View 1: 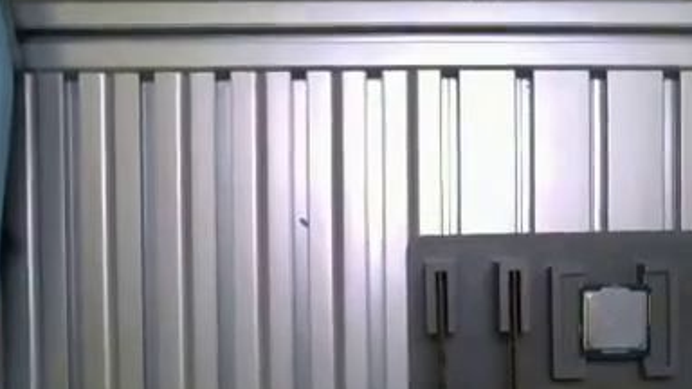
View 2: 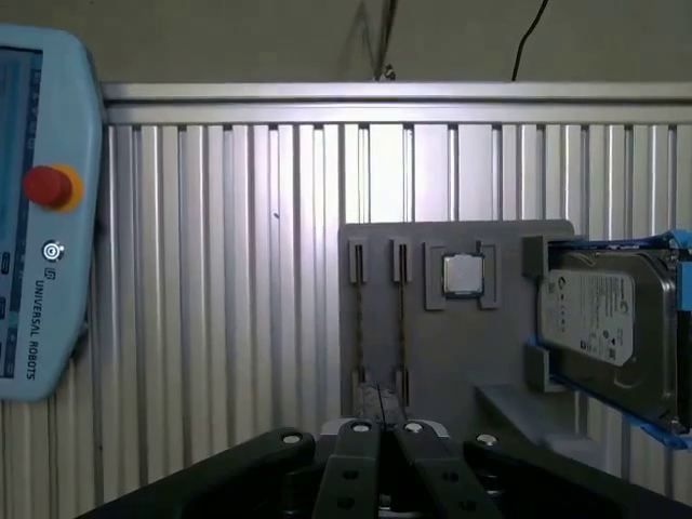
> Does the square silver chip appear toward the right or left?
Right
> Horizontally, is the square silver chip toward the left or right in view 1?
Right
